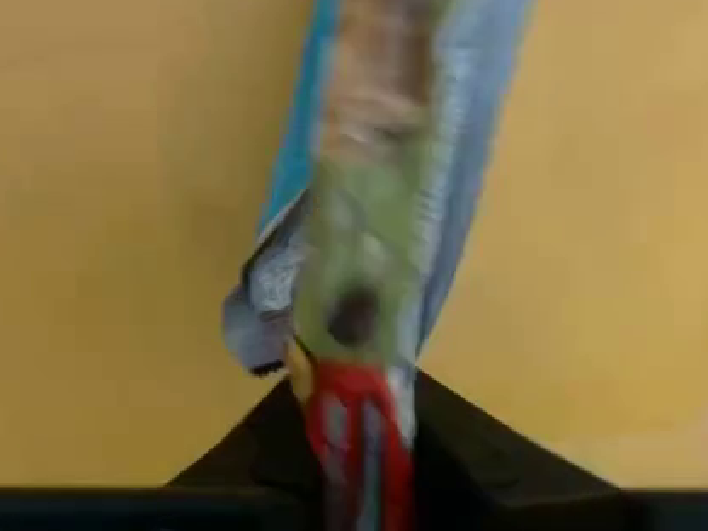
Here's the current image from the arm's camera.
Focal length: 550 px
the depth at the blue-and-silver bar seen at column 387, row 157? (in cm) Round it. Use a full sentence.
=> Looking through the camera, the blue-and-silver bar seen at column 387, row 157 is about 7 centimetres away.
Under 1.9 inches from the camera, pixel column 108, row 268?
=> No.
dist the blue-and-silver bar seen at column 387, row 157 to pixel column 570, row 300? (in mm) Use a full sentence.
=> The direct distance between the blue-and-silver bar seen at column 387, row 157 and pixel column 570, row 300 works out to 105 millimetres.
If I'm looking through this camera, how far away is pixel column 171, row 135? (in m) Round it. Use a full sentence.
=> The range from the camera to pixel column 171, row 135 is 0.11 metres.
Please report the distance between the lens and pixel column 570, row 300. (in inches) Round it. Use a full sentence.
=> Measured from the camera, pixel column 570, row 300 is 6 inches away.
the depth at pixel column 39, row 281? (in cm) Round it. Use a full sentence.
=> The range from the camera to pixel column 39, row 281 is 11 centimetres.
